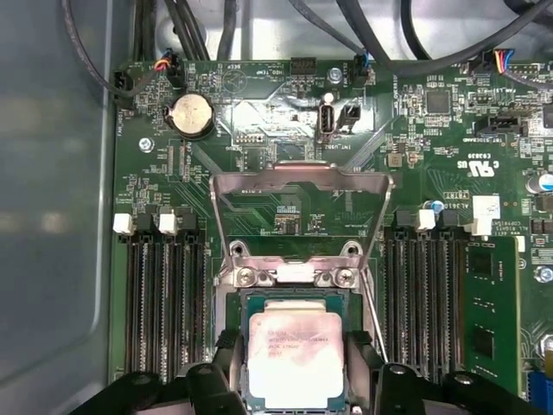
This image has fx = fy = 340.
For the green card to get to the coin battery, it must be dragged across the image to the left.
To place the green card at the cpu cover near (298, 178), the robot would have to move it horizontally to the left in the image.
Vertical direction in the photo, the coin battery to the green card: down.
